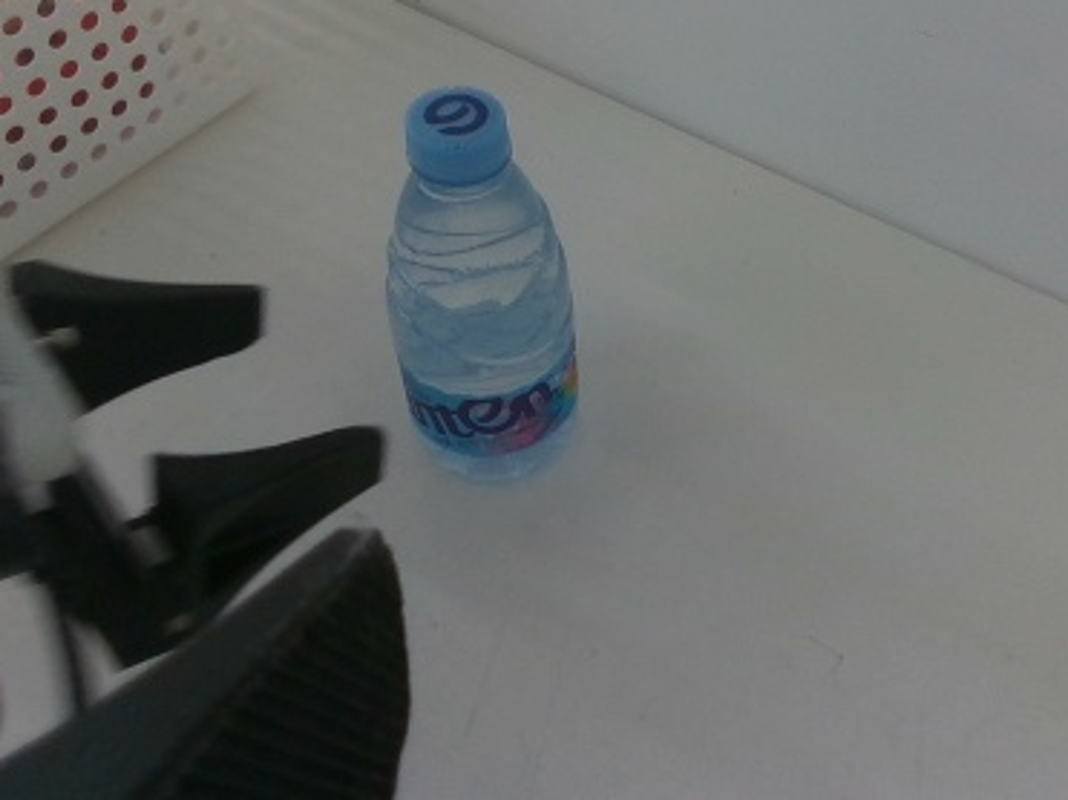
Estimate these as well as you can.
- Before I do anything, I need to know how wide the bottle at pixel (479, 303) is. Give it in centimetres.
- Approximately 6.1 centimetres.
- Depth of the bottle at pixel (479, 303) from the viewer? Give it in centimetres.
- The depth is 43.7 centimetres.
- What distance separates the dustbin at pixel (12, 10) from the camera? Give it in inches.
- 20.3 inches.
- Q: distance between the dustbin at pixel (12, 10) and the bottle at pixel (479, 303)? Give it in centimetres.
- roughly 24.1 centimetres
